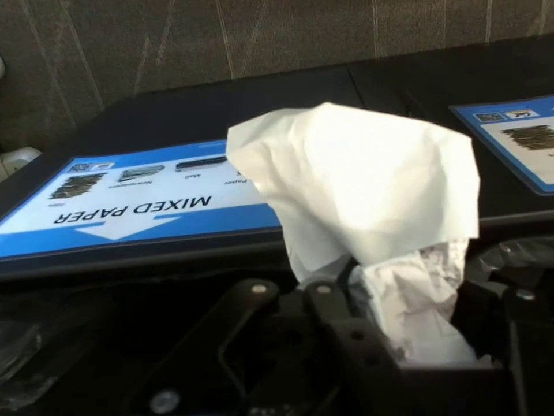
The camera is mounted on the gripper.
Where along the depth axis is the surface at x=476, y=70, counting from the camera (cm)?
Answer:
~65.6 centimetres
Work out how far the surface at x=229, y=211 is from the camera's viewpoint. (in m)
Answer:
~0.363 metres
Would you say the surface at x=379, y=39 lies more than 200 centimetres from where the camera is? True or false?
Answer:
False
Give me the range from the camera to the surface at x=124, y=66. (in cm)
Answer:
~93.2 centimetres
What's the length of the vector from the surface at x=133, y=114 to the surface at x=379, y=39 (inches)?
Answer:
~20.2 inches
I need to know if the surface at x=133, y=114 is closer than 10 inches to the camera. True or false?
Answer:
False
